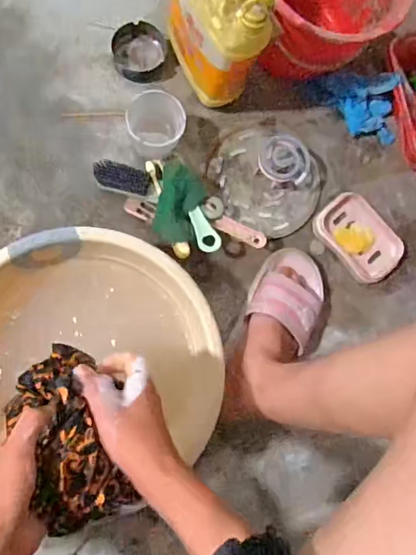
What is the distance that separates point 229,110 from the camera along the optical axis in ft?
2.400

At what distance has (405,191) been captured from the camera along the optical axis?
757 millimetres

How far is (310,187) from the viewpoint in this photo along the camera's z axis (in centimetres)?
74.0

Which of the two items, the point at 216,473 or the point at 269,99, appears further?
the point at 269,99

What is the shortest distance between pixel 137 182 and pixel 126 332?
20.3 cm

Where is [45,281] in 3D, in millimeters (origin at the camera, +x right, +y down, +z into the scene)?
(-204, 5, 605)

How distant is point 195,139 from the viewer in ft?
2.311

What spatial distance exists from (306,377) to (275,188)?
1.075 ft

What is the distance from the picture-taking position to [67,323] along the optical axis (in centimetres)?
60.5

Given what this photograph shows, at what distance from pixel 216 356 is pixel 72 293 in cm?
19.7

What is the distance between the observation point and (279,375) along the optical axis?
540 mm

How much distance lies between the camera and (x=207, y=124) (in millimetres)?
705

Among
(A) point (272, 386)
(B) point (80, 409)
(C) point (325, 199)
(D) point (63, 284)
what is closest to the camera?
(B) point (80, 409)

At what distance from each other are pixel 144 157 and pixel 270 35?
230mm

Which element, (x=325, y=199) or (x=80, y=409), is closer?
(x=80, y=409)

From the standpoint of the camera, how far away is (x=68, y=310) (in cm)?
60.8

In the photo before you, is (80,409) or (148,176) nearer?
(80,409)

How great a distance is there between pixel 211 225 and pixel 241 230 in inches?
1.66

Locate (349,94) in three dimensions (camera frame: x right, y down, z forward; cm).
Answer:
(21.1, -27.4, 74.6)

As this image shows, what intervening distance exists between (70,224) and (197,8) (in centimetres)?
31.9

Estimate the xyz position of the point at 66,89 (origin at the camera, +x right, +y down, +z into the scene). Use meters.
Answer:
(-0.200, -0.266, 0.681)

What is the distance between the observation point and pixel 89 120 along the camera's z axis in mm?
685

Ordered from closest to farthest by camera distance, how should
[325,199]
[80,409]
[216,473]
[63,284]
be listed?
1. [80,409]
2. [63,284]
3. [216,473]
4. [325,199]
